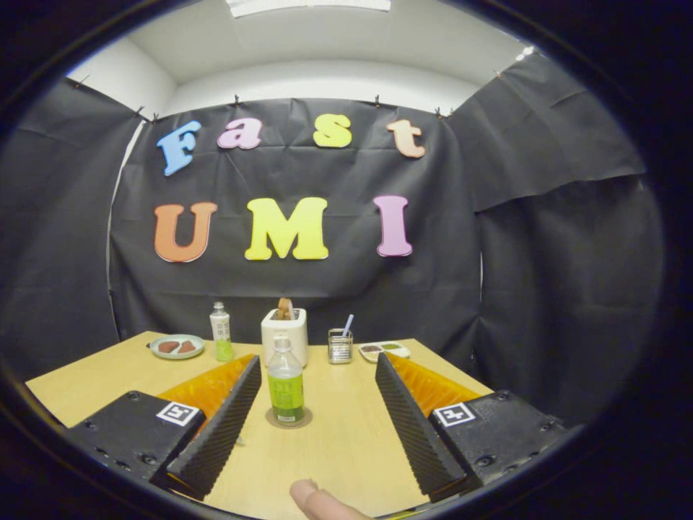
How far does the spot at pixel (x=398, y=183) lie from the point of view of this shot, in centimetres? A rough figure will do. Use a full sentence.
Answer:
Relative to the camera, the spot at pixel (x=398, y=183) sits at a depth of 102 centimetres.
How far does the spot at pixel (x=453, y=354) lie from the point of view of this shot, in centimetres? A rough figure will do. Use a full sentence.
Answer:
Looking through the camera, the spot at pixel (x=453, y=354) is about 97 centimetres away.
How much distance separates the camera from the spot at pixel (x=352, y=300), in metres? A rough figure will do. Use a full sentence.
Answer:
The camera sees the spot at pixel (x=352, y=300) at a depth of 0.95 metres.
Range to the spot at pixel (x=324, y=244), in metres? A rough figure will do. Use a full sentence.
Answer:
The camera sees the spot at pixel (x=324, y=244) at a depth of 0.94 metres.
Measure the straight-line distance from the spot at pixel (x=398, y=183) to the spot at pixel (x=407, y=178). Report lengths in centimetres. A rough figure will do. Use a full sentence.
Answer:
distance from the spot at pixel (x=398, y=183) to the spot at pixel (x=407, y=178) is roughly 6 centimetres
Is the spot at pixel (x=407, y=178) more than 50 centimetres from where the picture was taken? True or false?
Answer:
True.
